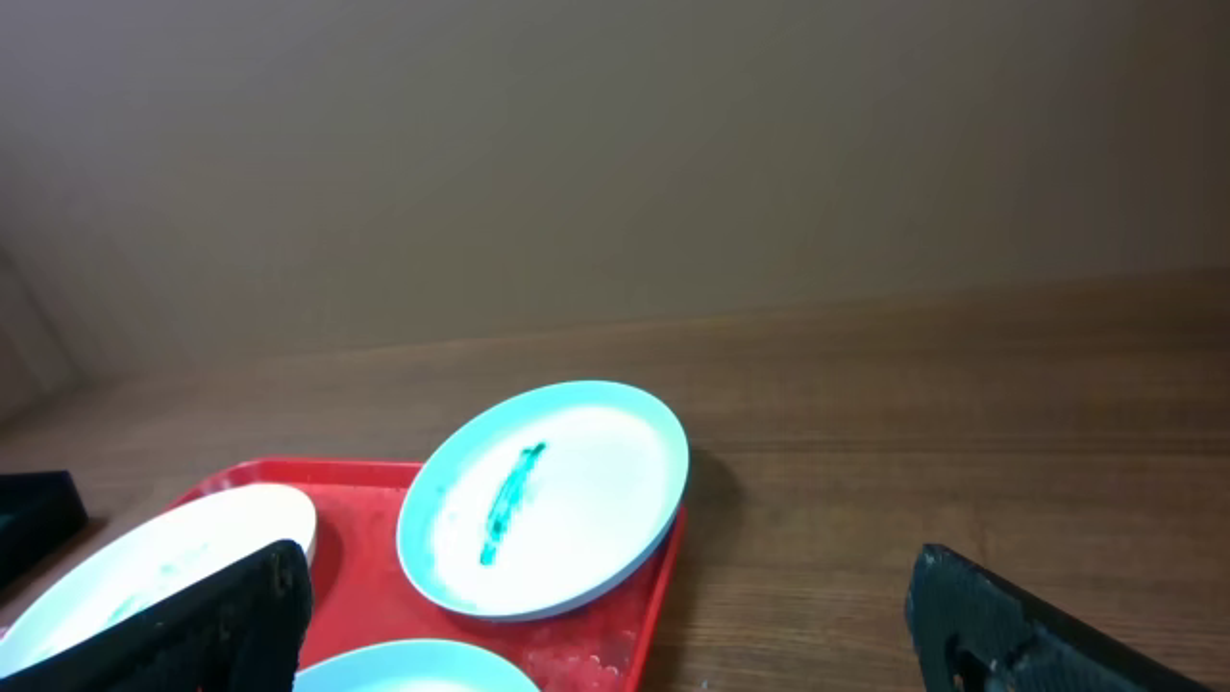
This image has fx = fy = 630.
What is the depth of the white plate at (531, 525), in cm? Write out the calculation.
Actual size ≈ 18.1 cm
Edges: (405, 571), (683, 432)
Apparent size = sqrt((683 - 405)^2 + (571 - 432)^2) = 311 px
Depth = focal length * actual size / apparent size = 630 * 18.1 / 311 = 36.7 cm
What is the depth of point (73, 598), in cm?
40.5
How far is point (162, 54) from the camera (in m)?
0.637
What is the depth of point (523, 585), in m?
0.337
